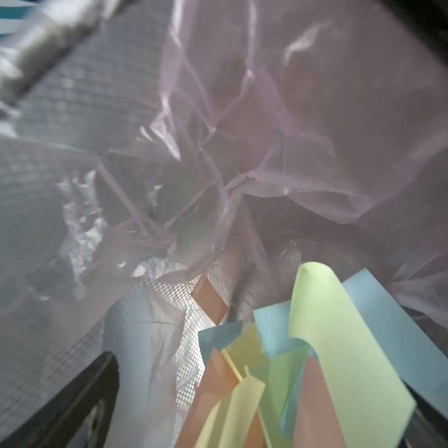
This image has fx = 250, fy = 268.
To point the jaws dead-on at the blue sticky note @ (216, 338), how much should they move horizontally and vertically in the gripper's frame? 15 mm to the left / 79 mm down
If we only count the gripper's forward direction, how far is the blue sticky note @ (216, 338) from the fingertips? approx. 76 mm
